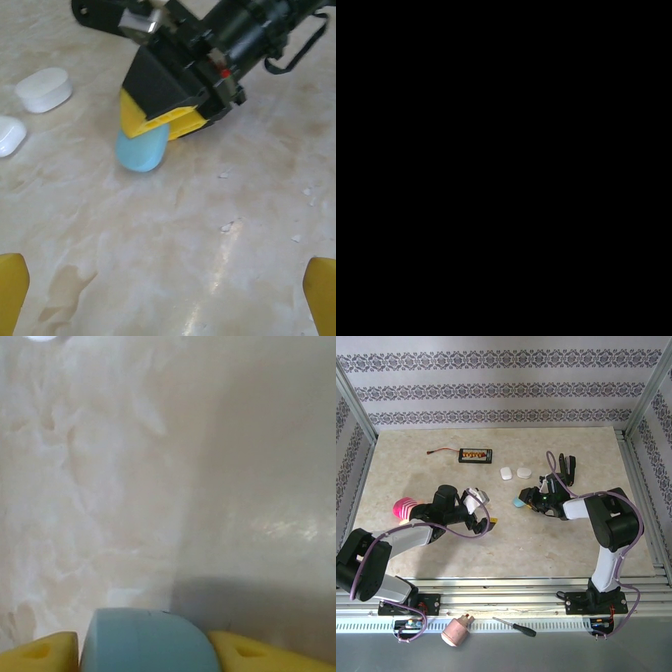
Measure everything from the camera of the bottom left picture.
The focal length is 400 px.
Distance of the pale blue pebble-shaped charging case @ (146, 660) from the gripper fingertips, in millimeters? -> The fingertips are 18 millimeters from the pale blue pebble-shaped charging case @ (146, 660).
